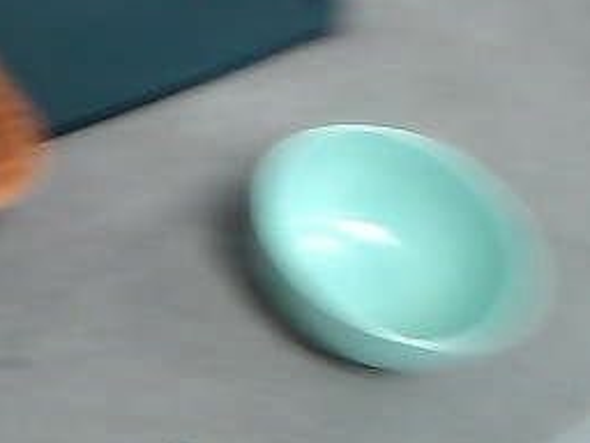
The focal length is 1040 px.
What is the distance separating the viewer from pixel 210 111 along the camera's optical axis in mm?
546

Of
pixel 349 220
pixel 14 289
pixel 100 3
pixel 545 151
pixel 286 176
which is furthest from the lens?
pixel 545 151

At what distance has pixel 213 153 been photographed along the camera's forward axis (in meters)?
0.53

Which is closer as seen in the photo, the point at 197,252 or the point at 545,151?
the point at 197,252

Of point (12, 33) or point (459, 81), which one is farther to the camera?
point (459, 81)

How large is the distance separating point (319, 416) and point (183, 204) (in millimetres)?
122

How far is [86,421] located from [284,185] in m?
0.14

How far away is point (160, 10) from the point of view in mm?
577

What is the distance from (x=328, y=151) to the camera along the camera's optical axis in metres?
0.48

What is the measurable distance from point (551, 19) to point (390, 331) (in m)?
0.29

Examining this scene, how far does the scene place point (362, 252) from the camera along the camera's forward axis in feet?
1.66

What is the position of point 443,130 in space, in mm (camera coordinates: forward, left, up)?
(596, -81, 50)

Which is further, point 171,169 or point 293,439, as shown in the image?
point 171,169

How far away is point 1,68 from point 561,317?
0.30m

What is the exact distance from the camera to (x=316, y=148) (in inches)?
18.83

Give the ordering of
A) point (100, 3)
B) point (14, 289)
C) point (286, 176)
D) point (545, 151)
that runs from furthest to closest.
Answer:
point (545, 151) → point (100, 3) → point (286, 176) → point (14, 289)

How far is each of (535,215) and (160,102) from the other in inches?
8.20

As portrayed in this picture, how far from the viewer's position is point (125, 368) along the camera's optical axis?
436mm

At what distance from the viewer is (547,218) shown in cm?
57.9

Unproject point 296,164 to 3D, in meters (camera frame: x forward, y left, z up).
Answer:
(0.473, 0.000, 0.025)

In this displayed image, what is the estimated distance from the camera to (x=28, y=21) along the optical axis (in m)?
0.54

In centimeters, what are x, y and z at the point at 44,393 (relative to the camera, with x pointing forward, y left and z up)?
(41.6, 10.1, -7.0)

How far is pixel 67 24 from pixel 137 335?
192mm
